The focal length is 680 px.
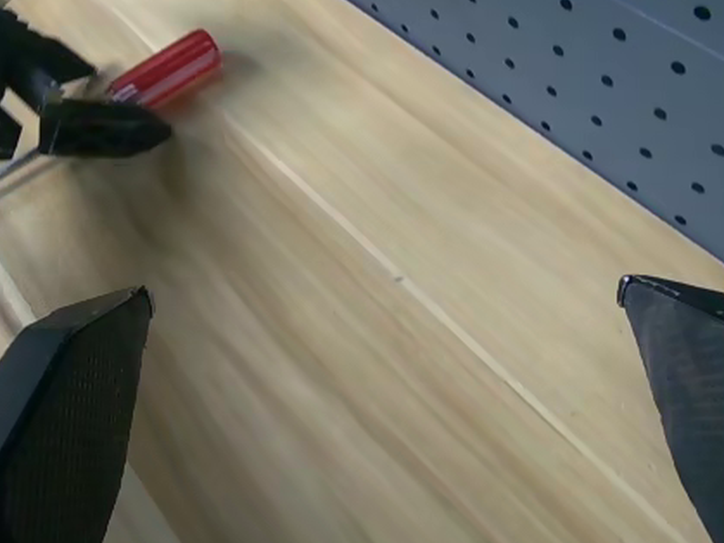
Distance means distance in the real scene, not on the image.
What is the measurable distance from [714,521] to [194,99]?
33.6 cm

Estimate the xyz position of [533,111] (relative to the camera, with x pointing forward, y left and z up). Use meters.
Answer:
(0.318, -0.079, 0.074)

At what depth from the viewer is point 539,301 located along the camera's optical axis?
0.287 meters

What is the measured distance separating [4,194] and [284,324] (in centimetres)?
18.1

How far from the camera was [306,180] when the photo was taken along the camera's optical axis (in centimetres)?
33.0

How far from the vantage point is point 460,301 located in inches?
11.48

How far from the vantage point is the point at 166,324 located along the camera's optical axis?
0.998ft

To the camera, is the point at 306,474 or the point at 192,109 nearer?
the point at 306,474

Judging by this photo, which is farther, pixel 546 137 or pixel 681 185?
pixel 546 137

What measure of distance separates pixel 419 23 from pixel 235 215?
0.440 ft

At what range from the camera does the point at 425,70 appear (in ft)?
1.156

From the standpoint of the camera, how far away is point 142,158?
1.153ft

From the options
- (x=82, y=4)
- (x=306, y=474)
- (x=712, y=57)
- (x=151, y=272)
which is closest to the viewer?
(x=712, y=57)

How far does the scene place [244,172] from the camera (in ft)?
1.108

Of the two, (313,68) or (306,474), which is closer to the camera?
(306,474)

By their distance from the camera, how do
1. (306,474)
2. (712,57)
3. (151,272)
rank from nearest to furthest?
(712,57), (306,474), (151,272)

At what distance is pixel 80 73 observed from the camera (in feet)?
1.158

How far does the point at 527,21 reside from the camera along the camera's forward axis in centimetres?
27.8

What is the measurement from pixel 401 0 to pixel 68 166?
0.643 ft

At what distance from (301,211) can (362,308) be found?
59 millimetres

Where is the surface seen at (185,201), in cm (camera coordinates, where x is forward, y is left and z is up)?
(33.4, 8.8, 3.5)

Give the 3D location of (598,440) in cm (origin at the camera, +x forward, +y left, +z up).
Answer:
(26.0, -8.8, -6.3)

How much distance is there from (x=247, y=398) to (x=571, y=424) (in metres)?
0.128
